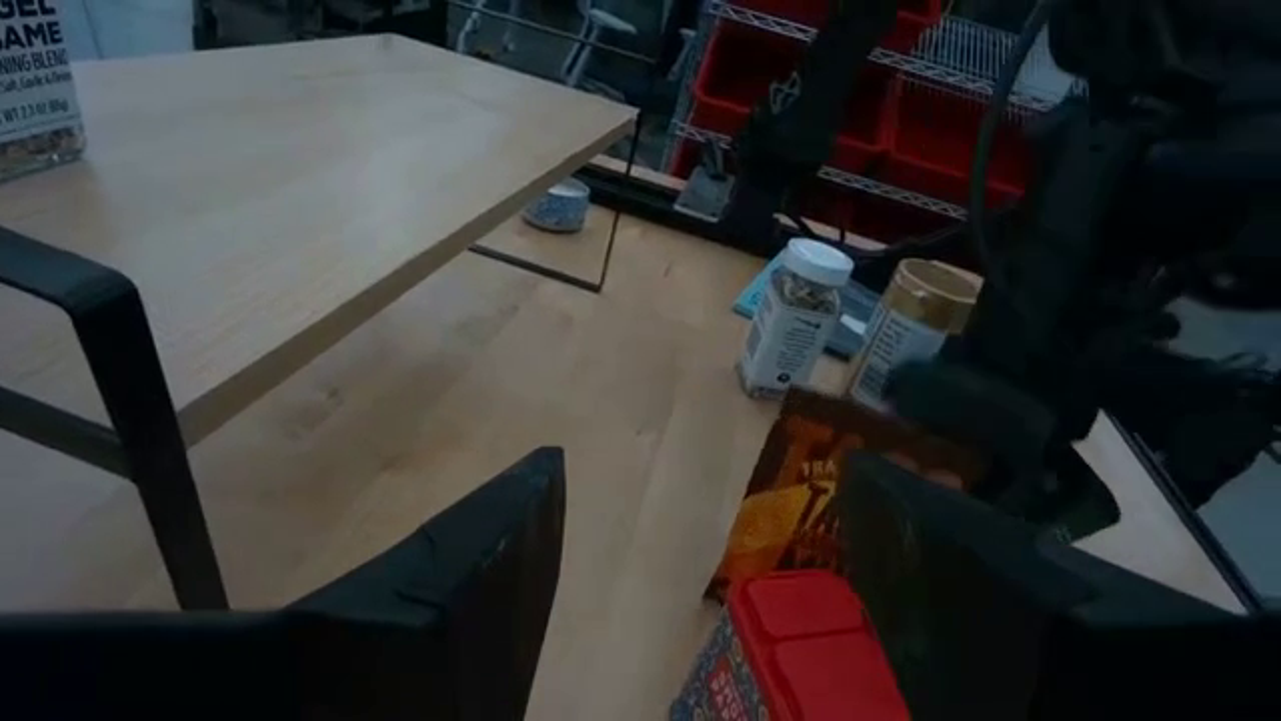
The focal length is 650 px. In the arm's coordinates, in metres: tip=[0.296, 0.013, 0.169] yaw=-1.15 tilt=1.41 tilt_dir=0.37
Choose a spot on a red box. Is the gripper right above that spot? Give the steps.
Red box: at (793, 667)
Where the gripper would land: below the picture
Offset right in the picture ≈ 0.059 m
Offset up in the picture ≈ 0.037 m
Picture right, in the arm's axes = (cos(yaw), sin(yaw)) = (cos(-1.15), sin(-1.15)) = (0.408, -0.913)
Picture up, in the arm's axes = (-sin(yaw), cos(yaw)) = (0.913, 0.408)
Move = offset right * picture right + offset up * picture up = 0.059 * (0.408, -0.913) + 0.037 * (0.913, 0.408) = (0.058, -0.039) m
Goal = tip + move = (0.296, 0.013) + (0.058, -0.039) = (0.354, -0.026) m
Distance to move = sqrt(0.058^2 + (-0.039)^2) = 0.070 m
Lined up (within 0.02 m)? 0.070 >= 0.02, so no
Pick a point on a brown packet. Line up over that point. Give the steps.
Brown packet: at (785, 533)
Where the gripper would land: below the picture
Offset right in the picture ≈ 0.078 m
Offset up in the picture ≈ 0.114 m
Picture right, in the arm's axes = (cos(yaw), sin(yaw)) = (cos(-1.15), sin(-1.15)) = (0.408, -0.913)
Picture up, in the arm's axes = (-sin(yaw), cos(yaw)) = (0.913, 0.408)
Move = offset right * picture right + offset up * picture up = 0.078 * (0.408, -0.913) + 0.114 * (0.913, 0.408) = (0.136, -0.025) m
Goal = tip + move = (0.296, 0.013) + (0.136, -0.025) = (0.432, -0.012) m
Distance to move = sqrt(0.136^2 + (-0.025)^2) = 0.138 m
Lined up to begin with (within 0.02 m)? 0.138 >= 0.02, so no
